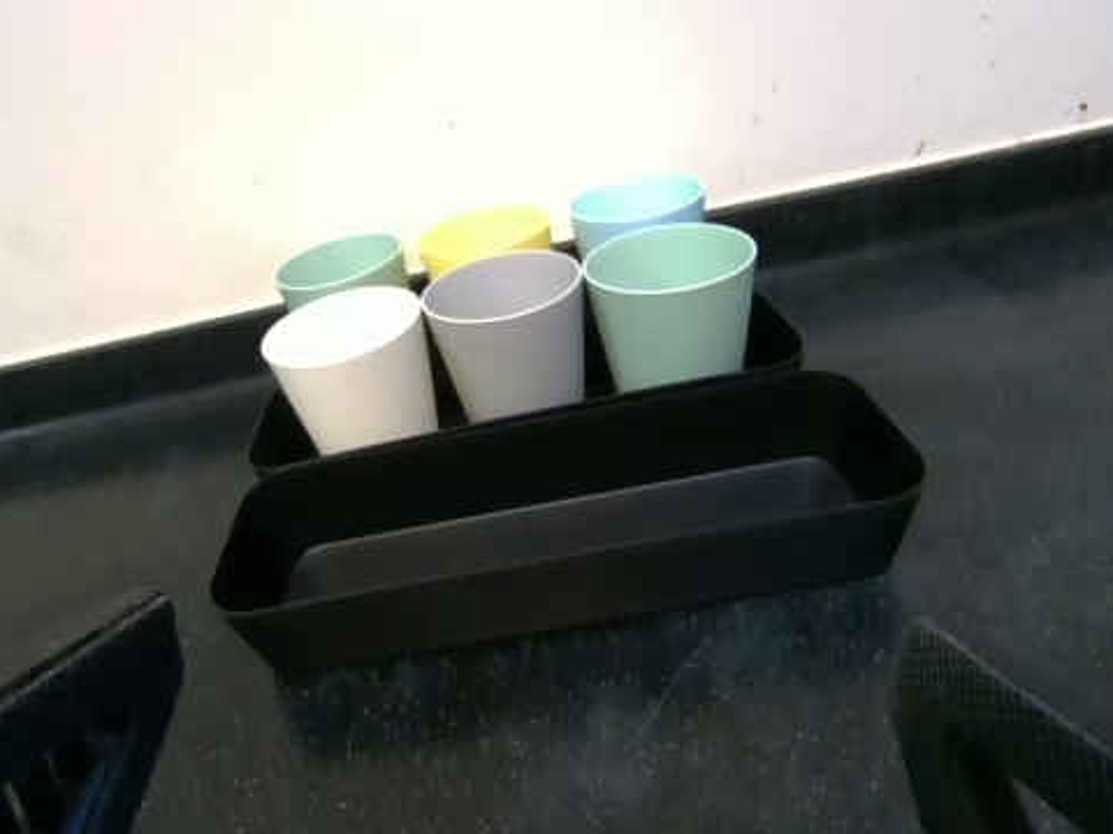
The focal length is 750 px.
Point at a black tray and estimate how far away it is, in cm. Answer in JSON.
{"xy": [794, 524], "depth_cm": 25.8}
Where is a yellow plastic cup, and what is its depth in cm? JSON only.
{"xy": [499, 230], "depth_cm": 45.3}
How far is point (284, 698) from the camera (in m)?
0.291
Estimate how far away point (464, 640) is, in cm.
28.5
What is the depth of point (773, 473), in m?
0.338
